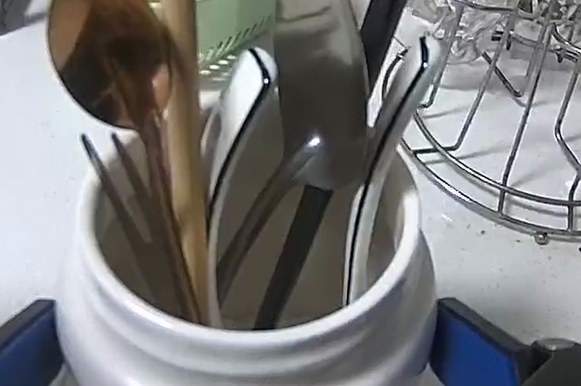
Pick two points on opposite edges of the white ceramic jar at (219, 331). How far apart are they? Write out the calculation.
Actual size ≈ 6.9 cm
Edges: (59, 341), (434, 319)
Size in the image = √((434 − 59)² + (341 − 319)²) = 376 px
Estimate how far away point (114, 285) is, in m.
0.104
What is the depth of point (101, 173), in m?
0.123
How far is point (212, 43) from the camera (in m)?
0.347
